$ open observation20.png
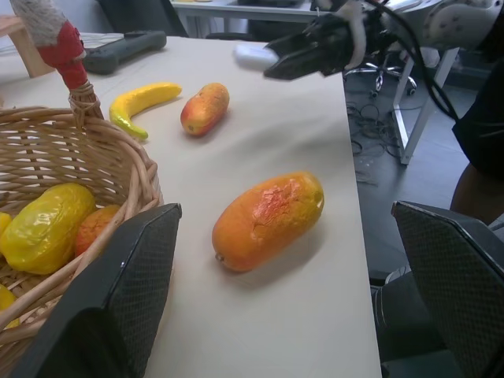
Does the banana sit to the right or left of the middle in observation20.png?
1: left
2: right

1

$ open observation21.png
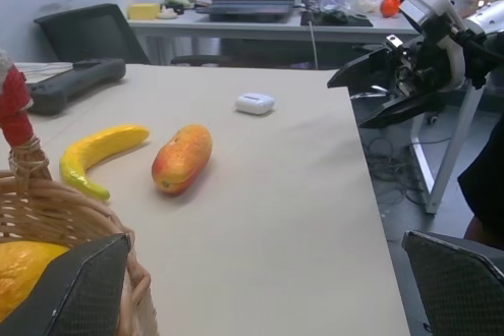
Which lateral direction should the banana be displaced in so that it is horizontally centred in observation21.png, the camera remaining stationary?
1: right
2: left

1

